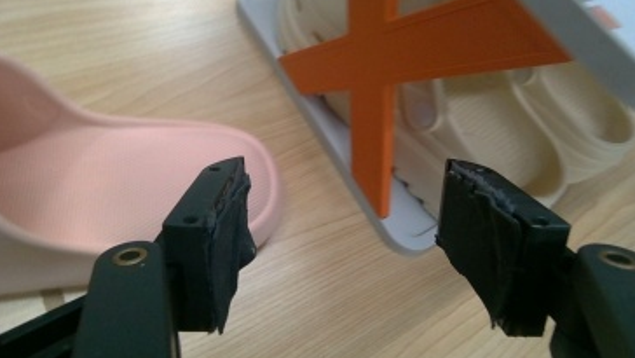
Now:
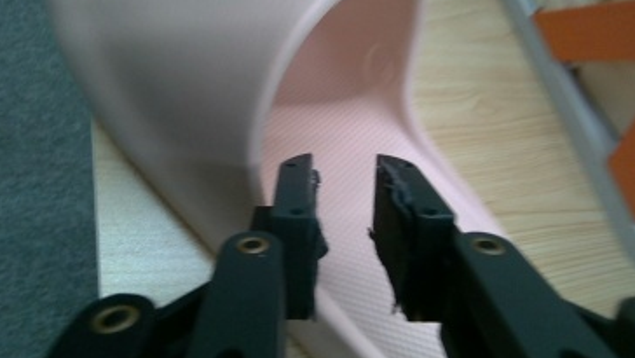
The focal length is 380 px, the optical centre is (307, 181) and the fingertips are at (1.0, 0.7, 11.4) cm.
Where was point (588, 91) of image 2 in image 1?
[337, 114]
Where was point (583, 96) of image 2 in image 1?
[332, 119]
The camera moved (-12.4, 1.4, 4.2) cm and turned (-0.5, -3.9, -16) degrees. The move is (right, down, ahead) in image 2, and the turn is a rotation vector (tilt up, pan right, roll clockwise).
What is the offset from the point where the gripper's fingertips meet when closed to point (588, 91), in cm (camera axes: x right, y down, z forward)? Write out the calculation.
In image 1: (337, 114)
Lens distortion: small
Without the rotation = (337, 114) rotated by (0.5, 3.9, 16) degrees = (381, 125)
Parallax in x = 381 - 588 = -207 px
Pixels from centre = 381 - 307 = 74 px
Depth = (focal length × move right - pixels from centre × move ahead) / parallax = (380 × (-12.4) - 74 × 4.2) / (-207) = (-4712 - 310.8) / (-207) = -5022.8 / (-207) = 24.3 cm
Right of the camera ≈ 18.2 cm
Down from the camera ≈ -5.8 cm
Offset = (right, down, depth) - fingertips = (18.2, -5.8, 24.3) - (1.0, 0.7, 11.4) = (17.2, -6.5, 12.9) cm
Between the fingers? no
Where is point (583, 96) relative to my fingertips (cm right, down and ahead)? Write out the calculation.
In image 1: (332, 119)
Lens distortion: small
Without the rotation = (332, 119) rotated by (0.5, 3.9, 16) degrees = (375, 128)
Parallax in x = 375 - 583 = -208 px
Pixels from centre = 375 - 307 = 68 px
Depth = (focal length × move right - pixels from centre × move ahead) / parallax = (380 × (-12.4) - 68 × 4.2) / (-208) = (-4712 - 285.6) / (-208) = -4997.6 / (-208) = 24.0 cm
Right of the camera ≈ 17.7 cm
Down from the camera ≈ -5.4 cm
Offset = (right, down, depth) - fingertips = (17.7, -5.4, 24.0) - (1.0, 0.7, 11.4) = (16.7, -6.1, 12.6) cm
Between the fingers? no
